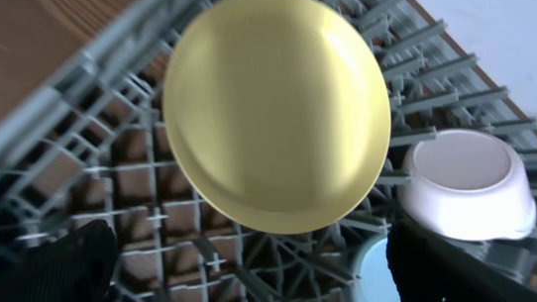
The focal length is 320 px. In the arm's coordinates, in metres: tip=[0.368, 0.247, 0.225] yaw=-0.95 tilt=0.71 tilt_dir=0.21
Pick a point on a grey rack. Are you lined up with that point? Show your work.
Grey rack: at (48, 177)
Going straight down, the gripper lands at: (168, 199)
Offset right in the image: about -0.104 m
Offset up in the image: about 0.018 m
Image right, in the arm's axes = (cos(yaw), sin(yaw)) = (cos(-0.95), sin(-0.95)) = (0.582, -0.813)
Image up, in the arm's axes = (-sin(yaw), cos(yaw)) = (0.813, 0.582)
Move = offset right * image right + offset up * image up = -0.104 * (0.582, -0.813) + 0.018 * (0.813, 0.582) = (-0.046, 0.095) m
Target = tip + move = (0.368, 0.247) + (-0.046, 0.095) = (0.322, 0.342) m
Distance to move = sqrt((-0.046)^2 + 0.095^2) = 0.106 m
Lined up (within 0.02 m)? 0.106 >= 0.02, so no
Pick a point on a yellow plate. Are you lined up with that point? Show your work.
Yellow plate: at (276, 105)
Going straight down, the gripper lands at: (168, 199)
Offset right in the image: about 0.074 m
Offset up in the image: about 0.078 m
Image right, in the arm's axes = (cos(yaw), sin(yaw)) = (cos(-0.95), sin(-0.95)) = (0.582, -0.813)
Image up, in the arm's axes = (-sin(yaw), cos(yaw)) = (0.813, 0.582)
Move = offset right * image right + offset up * image up = 0.074 * (0.582, -0.813) + 0.078 * (0.813, 0.582) = (0.106, -0.015) m
Target = tip + move = (0.368, 0.247) + (0.106, -0.015) = (0.474, 0.232) m
Distance to move = sqrt(0.106^2 + (-0.015)^2) = 0.107 m
Lined up (within 0.02 m)? 0.107 >= 0.02, so no
